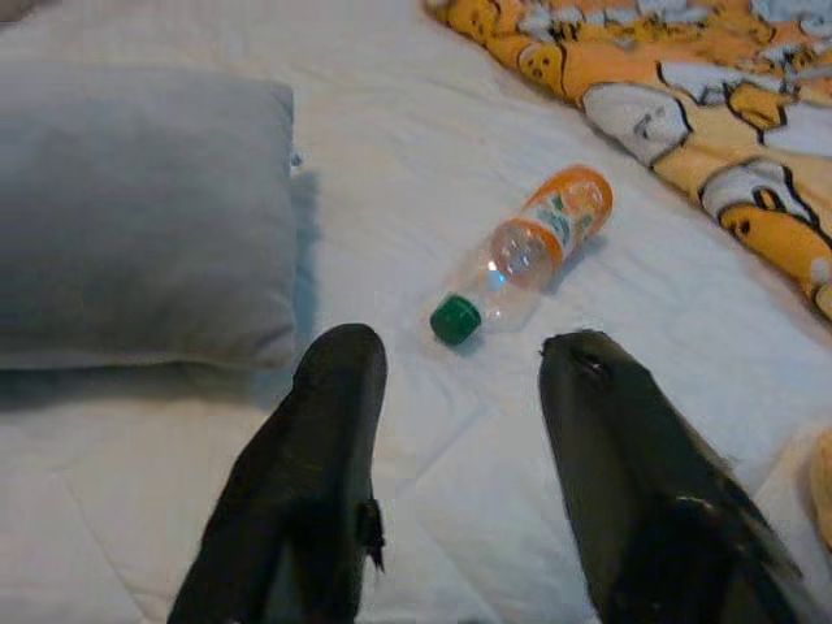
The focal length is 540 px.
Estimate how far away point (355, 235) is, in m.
0.453
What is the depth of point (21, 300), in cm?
27.6
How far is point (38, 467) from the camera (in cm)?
30.4
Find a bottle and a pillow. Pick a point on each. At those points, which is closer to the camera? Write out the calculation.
Bottle: at (498, 285), depth: about 39.4 cm
Pillow: at (148, 233), depth: about 28.0 cm
Comparison: 28.0 < 39.4
Answer: pillow
